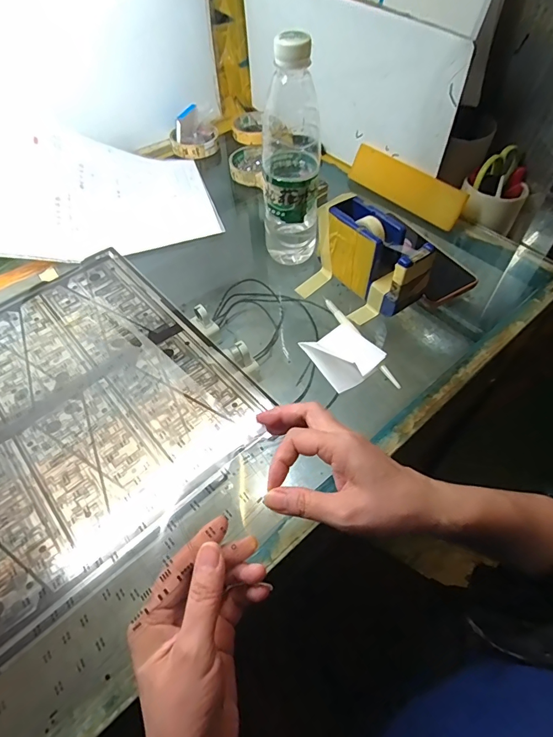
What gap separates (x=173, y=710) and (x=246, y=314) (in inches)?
21.68

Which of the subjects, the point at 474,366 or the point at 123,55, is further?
the point at 123,55

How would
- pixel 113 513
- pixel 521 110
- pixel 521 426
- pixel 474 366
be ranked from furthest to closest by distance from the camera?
1. pixel 521 426
2. pixel 521 110
3. pixel 474 366
4. pixel 113 513

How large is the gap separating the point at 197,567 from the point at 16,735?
5.45 inches

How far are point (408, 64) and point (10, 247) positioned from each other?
1.747 ft

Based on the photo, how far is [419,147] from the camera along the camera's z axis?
0.54m

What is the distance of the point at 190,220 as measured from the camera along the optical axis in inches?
23.22

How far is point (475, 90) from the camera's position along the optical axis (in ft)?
1.78

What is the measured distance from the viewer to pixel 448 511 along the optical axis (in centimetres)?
26.8

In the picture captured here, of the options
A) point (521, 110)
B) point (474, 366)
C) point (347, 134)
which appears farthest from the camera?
point (347, 134)

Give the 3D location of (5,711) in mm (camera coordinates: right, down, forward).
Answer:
(-168, 212, 250)

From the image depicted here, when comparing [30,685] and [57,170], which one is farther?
[57,170]

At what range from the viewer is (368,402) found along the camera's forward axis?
0.60m

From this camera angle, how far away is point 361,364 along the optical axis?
407mm

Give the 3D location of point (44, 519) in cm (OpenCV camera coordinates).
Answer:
(-19.3, 12.5, 33.6)

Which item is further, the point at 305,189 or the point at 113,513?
the point at 305,189

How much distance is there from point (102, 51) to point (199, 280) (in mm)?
384

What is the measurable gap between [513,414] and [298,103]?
1.19 m

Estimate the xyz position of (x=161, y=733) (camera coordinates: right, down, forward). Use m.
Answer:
(-0.061, 0.195, 0.215)

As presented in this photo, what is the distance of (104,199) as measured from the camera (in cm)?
59.2

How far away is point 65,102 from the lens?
2.070 feet

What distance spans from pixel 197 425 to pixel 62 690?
20.5cm

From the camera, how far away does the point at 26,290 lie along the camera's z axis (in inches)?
19.94
